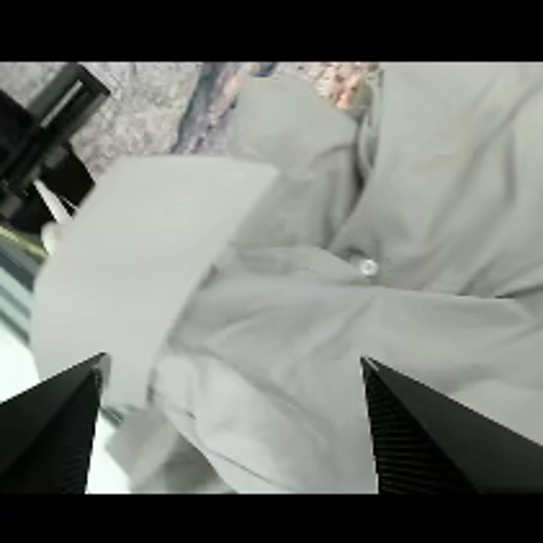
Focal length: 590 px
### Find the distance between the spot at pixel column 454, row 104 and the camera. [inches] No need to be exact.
19 inches

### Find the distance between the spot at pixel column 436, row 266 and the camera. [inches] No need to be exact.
18 inches

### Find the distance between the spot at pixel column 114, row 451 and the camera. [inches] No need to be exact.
20 inches

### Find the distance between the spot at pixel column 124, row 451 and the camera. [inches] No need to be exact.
20 inches

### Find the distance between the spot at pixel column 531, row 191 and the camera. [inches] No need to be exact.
18 inches

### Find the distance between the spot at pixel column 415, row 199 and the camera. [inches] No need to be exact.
19 inches

